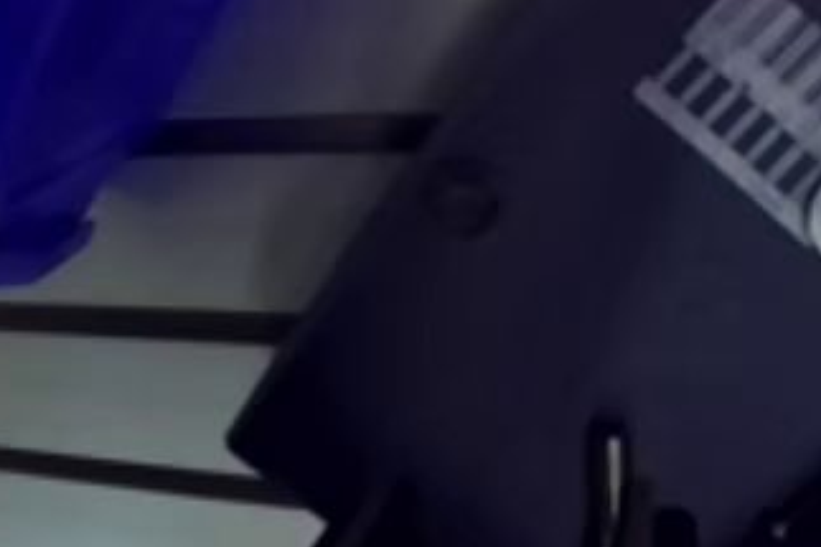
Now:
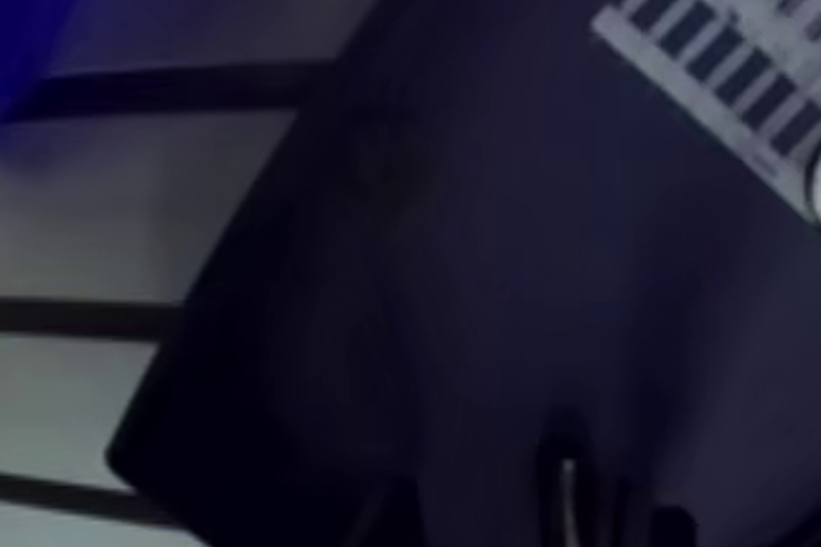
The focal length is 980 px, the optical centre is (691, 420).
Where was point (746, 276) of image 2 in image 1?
[756, 289]
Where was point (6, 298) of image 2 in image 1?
[117, 307]
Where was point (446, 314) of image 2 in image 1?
[514, 320]
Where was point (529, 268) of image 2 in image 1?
[583, 283]
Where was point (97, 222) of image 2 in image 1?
[210, 243]
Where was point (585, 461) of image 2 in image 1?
[625, 439]
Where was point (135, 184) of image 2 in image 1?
[246, 212]
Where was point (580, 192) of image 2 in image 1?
[625, 223]
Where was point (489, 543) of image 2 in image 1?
[545, 508]
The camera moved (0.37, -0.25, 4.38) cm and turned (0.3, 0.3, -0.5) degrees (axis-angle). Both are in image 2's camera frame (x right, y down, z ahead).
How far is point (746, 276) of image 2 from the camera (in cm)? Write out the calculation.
Same point in image 1: (756, 289)
Lens distortion: small
With the camera's turn undone = (756, 289) rotated by (-0.3, -0.3, 0.5) degrees = (752, 295)
Disparity in y = 295 − 276 = 19 px
Pixels from centre = 295 − 420 = -125 px
Depth = (focal length × move down − pixels from centre × move ahead) ÷ disparity = (980 × (-0.25) − (-125) × 4.38) ÷ 19 = (-245 − (-547.5)) ÷ 19 = 302.5 ÷ 19 = 15.9 cm
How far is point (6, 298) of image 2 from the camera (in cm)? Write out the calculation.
Same point in image 1: (117, 307)
Lens distortion: too large to triangulate
Estimated depth ≈ 18.6 cm
